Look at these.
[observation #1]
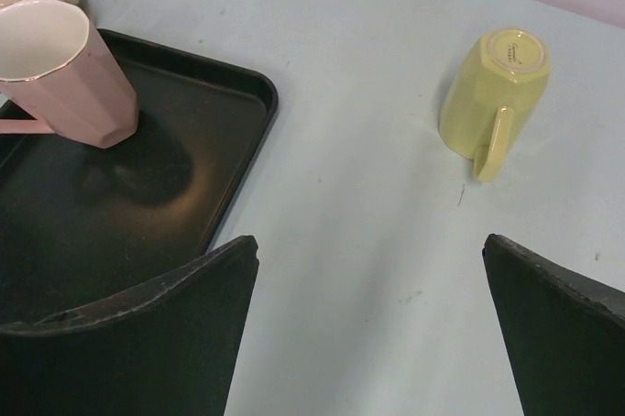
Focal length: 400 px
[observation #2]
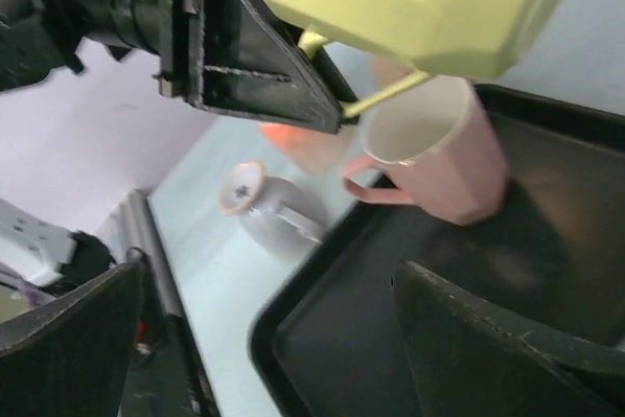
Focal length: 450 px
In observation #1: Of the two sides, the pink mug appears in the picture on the left.
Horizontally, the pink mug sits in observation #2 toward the right.
